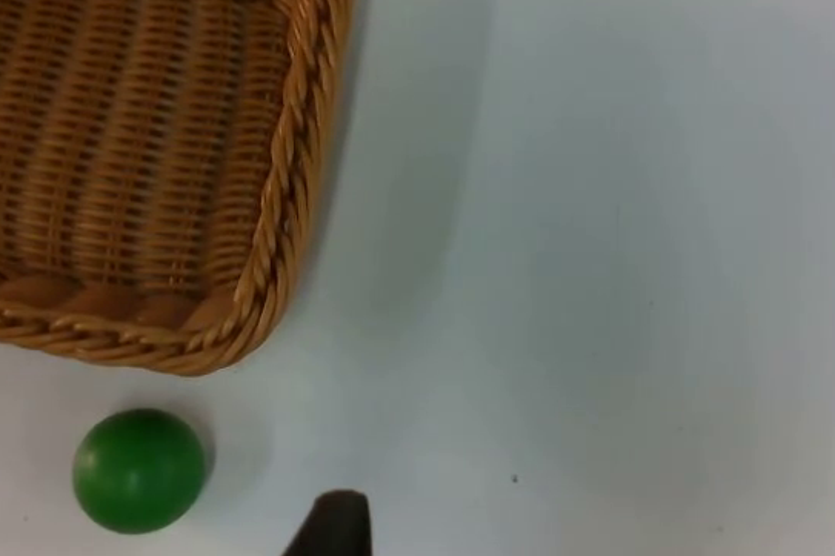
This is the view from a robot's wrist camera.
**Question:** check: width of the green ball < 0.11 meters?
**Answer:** Yes

